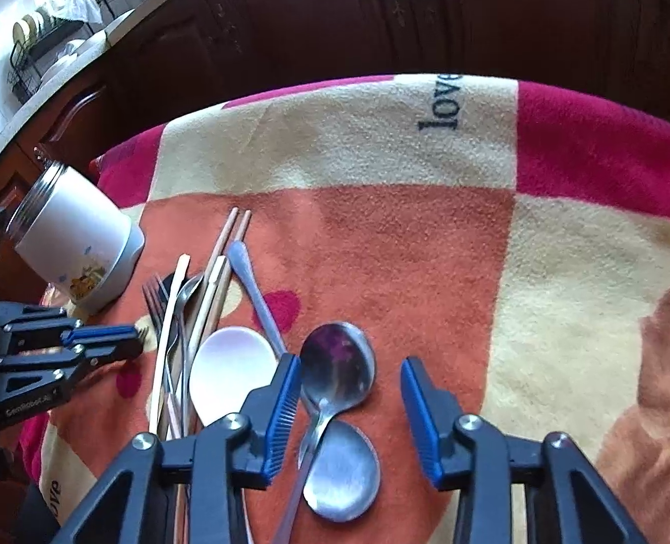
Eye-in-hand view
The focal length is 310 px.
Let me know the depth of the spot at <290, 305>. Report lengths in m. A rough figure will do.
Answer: Looks like 0.17m.
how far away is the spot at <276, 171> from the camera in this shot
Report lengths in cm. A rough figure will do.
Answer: Roughly 22cm from the viewpoint.
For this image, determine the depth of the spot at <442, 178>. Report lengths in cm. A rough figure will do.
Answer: I'd say 17cm.
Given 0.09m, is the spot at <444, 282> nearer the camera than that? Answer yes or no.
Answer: no
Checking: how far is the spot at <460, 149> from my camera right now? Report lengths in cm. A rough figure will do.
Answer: Somewhere near 16cm.
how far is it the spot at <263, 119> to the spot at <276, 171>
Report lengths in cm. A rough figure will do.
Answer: They're about 5cm apart.
